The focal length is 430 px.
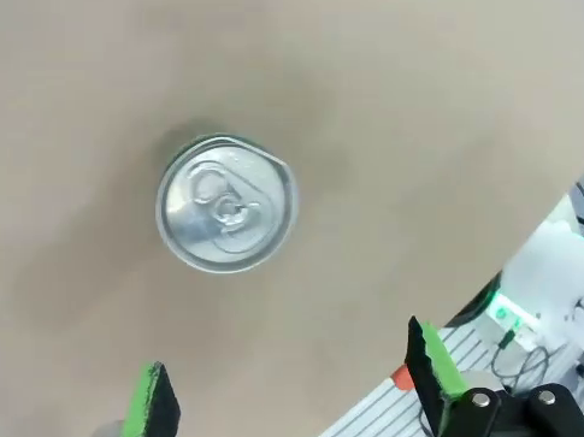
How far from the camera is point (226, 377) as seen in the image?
332 millimetres

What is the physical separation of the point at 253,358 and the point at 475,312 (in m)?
0.334

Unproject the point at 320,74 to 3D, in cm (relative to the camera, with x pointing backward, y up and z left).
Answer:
(-29.3, 10.1, -2.1)

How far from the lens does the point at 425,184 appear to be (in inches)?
13.46

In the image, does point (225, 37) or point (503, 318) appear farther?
point (503, 318)

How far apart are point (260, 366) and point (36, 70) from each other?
0.911 ft

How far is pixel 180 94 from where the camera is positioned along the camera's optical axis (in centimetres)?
26.9

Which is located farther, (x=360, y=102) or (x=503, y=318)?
(x=503, y=318)

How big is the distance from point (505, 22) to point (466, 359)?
47.4 cm

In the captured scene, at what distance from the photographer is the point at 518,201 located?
37.9cm

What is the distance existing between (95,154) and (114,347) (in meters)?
0.143

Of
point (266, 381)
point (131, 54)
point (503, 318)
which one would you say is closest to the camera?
point (131, 54)

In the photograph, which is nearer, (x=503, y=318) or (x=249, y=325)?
(x=249, y=325)

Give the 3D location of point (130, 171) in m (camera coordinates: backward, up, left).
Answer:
(-0.271, 0.032, 0.106)

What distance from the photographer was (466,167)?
13.78 inches

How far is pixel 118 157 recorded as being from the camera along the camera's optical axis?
0.267 m

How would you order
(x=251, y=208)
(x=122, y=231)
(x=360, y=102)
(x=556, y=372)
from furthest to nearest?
(x=556, y=372)
(x=360, y=102)
(x=122, y=231)
(x=251, y=208)

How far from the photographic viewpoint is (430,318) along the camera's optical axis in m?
0.380

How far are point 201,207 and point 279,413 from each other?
0.265 m

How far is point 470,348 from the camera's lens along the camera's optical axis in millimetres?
592

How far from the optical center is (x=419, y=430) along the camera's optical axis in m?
0.613

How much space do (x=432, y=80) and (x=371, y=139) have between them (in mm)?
72

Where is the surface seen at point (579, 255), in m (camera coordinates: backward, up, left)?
(-0.465, -0.042, -0.363)
